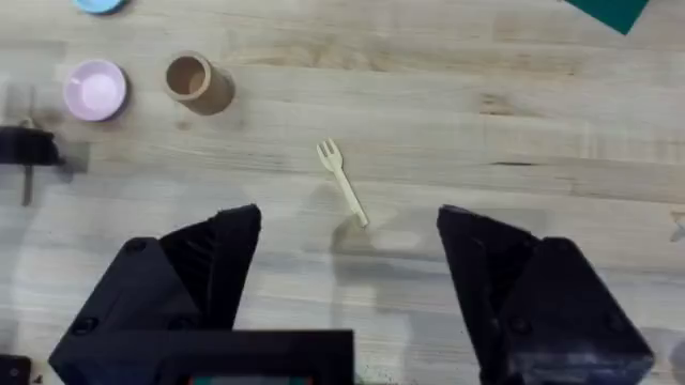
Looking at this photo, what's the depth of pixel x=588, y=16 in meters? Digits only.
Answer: 0.474
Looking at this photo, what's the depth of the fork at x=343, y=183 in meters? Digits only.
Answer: 0.465
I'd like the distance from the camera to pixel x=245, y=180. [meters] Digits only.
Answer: 0.476
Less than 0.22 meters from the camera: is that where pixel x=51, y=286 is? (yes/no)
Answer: no
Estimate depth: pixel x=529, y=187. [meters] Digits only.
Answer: 0.458
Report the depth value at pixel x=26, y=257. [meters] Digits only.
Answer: 0.482
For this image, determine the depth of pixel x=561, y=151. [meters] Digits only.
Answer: 0.460
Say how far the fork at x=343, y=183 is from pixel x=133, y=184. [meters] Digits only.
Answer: 0.260
